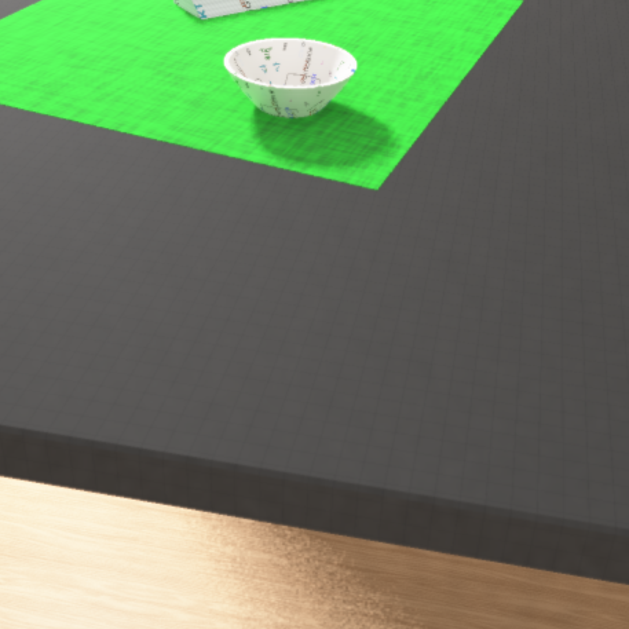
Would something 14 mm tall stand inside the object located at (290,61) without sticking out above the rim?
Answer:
Yes.
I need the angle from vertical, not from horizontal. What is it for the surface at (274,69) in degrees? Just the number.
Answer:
38
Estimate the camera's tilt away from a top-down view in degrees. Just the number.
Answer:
54
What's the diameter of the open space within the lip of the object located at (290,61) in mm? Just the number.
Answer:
82
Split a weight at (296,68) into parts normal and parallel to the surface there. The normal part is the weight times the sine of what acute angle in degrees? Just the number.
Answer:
38
